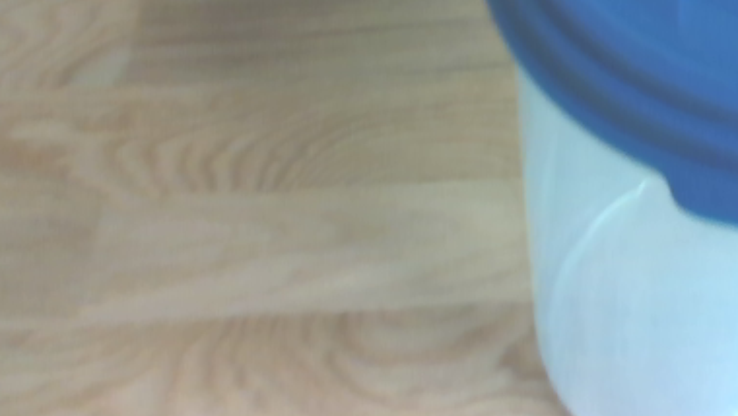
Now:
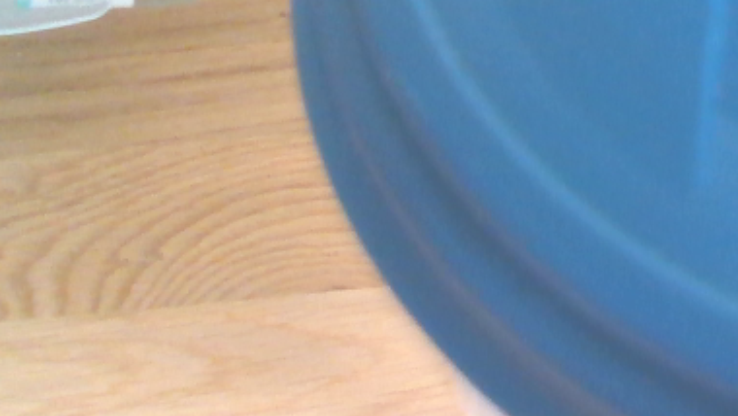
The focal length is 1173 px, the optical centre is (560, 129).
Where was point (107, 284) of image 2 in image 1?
[267, 172]
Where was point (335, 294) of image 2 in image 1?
[428, 185]
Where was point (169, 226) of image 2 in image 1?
[311, 135]
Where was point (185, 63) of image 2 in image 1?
[321, 23]
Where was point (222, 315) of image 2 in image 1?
[348, 196]
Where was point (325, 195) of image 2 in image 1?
[422, 118]
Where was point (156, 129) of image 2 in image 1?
[300, 68]
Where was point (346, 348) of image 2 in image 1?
[436, 221]
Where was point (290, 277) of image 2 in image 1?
[397, 172]
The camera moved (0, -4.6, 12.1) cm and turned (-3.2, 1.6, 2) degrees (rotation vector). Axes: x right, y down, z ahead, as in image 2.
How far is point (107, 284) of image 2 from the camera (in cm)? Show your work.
In image 1: (267, 172)
Lens distortion: small
With the camera's turn undone = (267, 172) rotated by (3.2, -1.6, -2) degrees = (233, 117)
Disparity in y = 117 - 284 = -167 px
Pixels from centre = 117 - 129 = -12 px
Depth = (focal length * move down - pixels from centre * move ahead) / disparity = (1173 * (-4.6) - (-12) * 12.1) / (-167) = (-5395.8 - (-145.2)) / (-167) = -5250.6 / (-167) = 31.4 cm
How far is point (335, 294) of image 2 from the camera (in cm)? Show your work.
In image 1: (428, 185)
Lens distortion: small
With the camera's turn undone = (428, 185) rotated by (3.2, -1.6, -2) degrees = (396, 125)
Disparity in y = 125 - 294 = -169 px
Pixels from centre = 125 - 129 = -4 px
Depth = (focal length * move down - pixels from centre * move ahead) / disparity = (1173 * (-4.6) - (-4) * 12.1) / (-169) = (-5395.8 - (-48.4)) / (-169) = -5347.4 / (-169) = 31.6 cm
